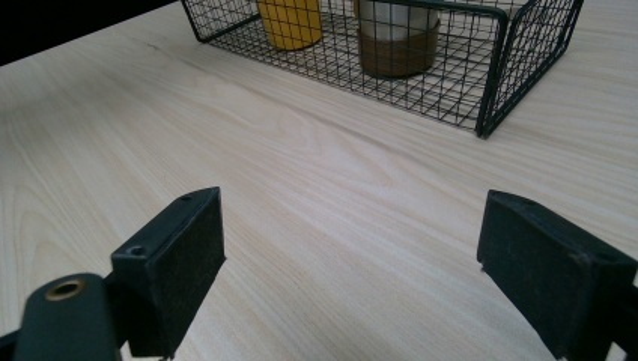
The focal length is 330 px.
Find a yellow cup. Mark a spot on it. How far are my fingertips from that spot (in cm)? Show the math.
Where the fingertips would meet: at (344, 205), depth ≈ 11.2 cm
Yellow cup: at (291, 20), depth ≈ 33.0 cm
Forward = object depth - fingertip depth = 33.0 - 11.2 = 21.8 cm
Right of the fingertips ≈ -3.6 cm
Down from the fingertips ≈ -17.2 cm
Distance = sqrt(forward^2 + right^2 + down^2) = sqrt(21.8^2 + (-3.6)^2 + (-17.2)^2) = 28.0 cm
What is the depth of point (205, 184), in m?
0.222
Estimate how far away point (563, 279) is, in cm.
6.8
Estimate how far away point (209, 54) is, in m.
0.385
